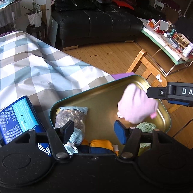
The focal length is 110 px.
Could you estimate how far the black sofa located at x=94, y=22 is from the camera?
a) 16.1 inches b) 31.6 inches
b) 31.6 inches
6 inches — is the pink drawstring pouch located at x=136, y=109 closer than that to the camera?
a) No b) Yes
a) No
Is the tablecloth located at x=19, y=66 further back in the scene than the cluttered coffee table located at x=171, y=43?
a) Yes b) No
b) No
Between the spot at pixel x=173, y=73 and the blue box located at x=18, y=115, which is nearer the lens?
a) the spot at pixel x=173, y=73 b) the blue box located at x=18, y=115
b) the blue box located at x=18, y=115
